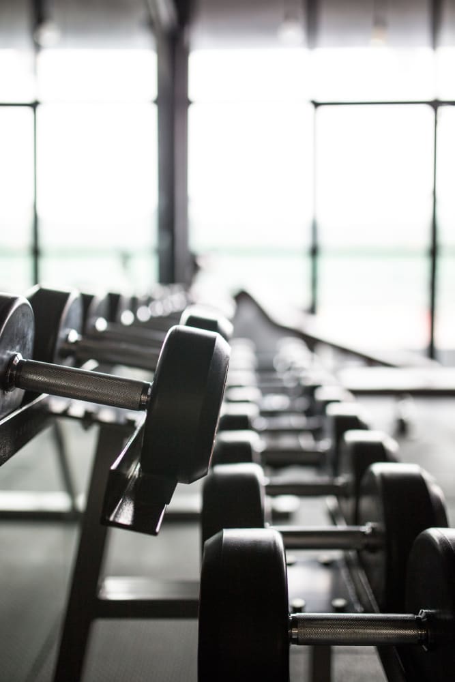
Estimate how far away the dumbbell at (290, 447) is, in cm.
160.3
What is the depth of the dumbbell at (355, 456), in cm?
122.9
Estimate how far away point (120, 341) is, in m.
0.919
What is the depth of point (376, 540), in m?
0.915
